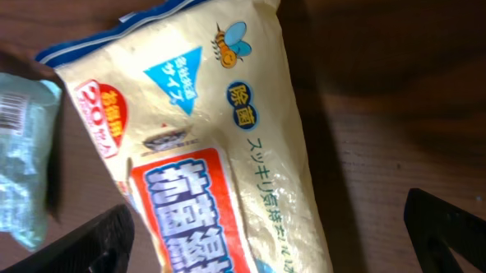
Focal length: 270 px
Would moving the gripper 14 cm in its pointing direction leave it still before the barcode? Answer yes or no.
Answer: no
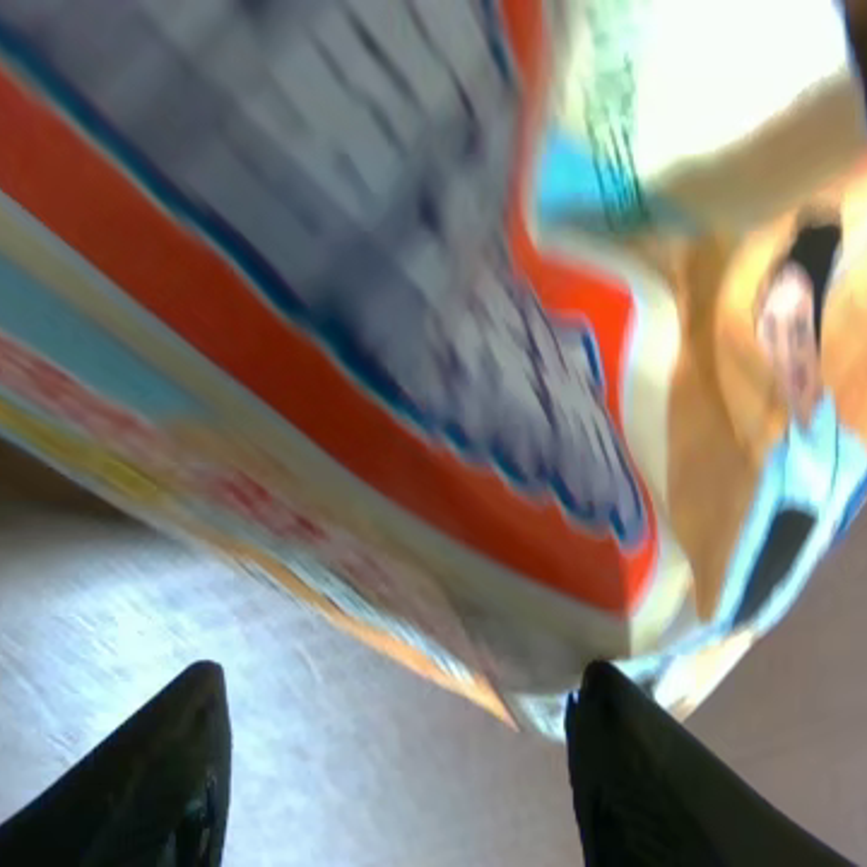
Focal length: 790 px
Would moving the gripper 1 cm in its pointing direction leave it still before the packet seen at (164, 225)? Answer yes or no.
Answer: yes
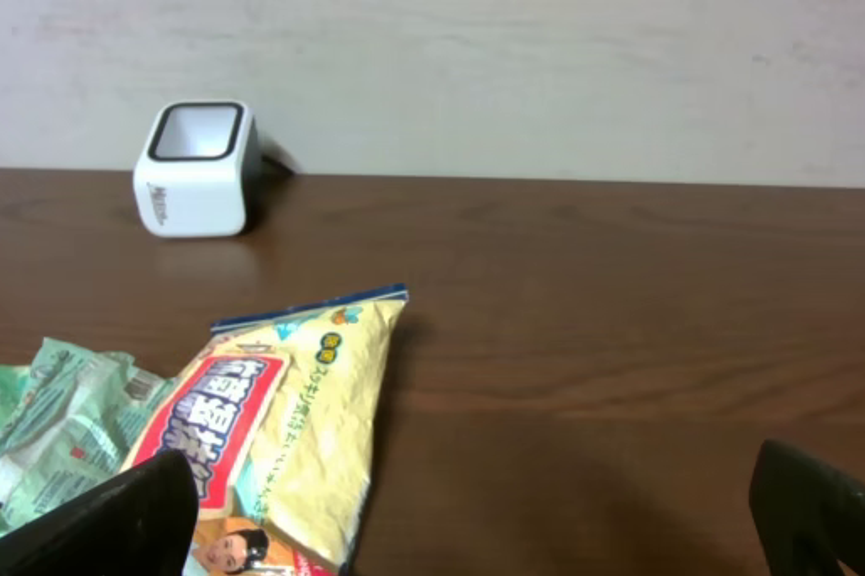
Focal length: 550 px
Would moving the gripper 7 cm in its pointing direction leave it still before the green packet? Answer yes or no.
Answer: yes
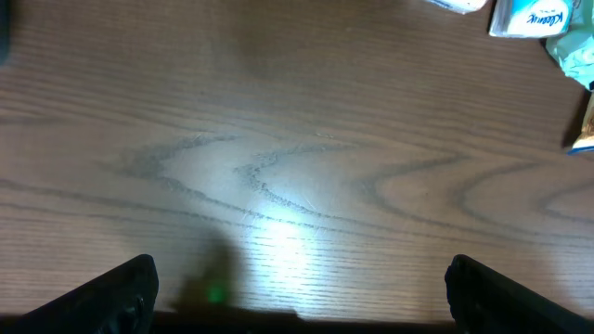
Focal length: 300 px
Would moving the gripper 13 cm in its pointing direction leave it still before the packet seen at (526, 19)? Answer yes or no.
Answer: yes
